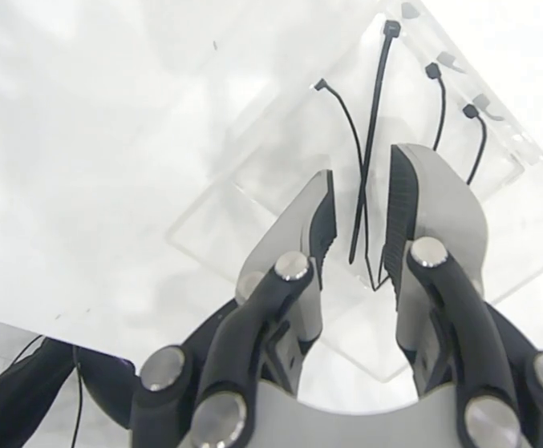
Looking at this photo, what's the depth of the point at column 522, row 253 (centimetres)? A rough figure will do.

Roughly 14 cm from the viewpoint.

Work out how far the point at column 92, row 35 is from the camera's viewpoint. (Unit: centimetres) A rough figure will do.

The camera is 13 cm from the point at column 92, row 35.

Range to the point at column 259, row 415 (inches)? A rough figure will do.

The depth is 3 in.

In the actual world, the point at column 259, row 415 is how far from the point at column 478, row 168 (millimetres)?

It comes to 114 mm.

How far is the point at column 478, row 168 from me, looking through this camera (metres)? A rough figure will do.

The point at column 478, row 168 sits about 0.13 m away.

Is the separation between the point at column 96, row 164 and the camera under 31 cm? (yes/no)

Yes.

